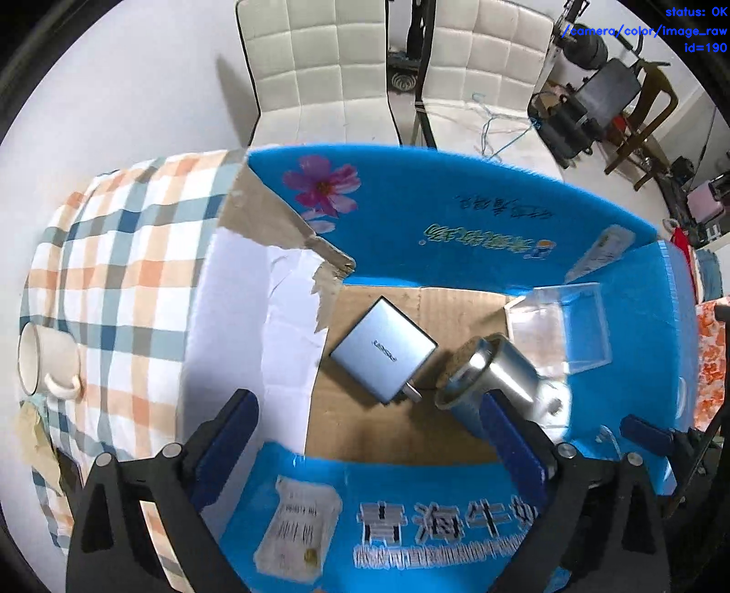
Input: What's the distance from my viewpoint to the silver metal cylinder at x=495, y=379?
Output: about 16.0 centimeters
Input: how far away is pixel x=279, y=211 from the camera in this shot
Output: about 16.8 centimeters
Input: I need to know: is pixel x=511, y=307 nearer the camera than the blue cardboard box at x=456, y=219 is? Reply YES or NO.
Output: NO
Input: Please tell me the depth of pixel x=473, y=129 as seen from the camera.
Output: about 65.9 centimeters
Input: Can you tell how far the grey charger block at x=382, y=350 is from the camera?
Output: about 19.1 centimeters
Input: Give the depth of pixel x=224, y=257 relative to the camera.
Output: about 13.6 centimeters
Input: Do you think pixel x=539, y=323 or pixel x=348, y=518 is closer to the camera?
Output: pixel x=348, y=518
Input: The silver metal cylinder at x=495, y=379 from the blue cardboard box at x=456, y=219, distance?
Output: about 10.7 centimeters
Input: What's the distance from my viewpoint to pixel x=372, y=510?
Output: about 16.0 centimeters
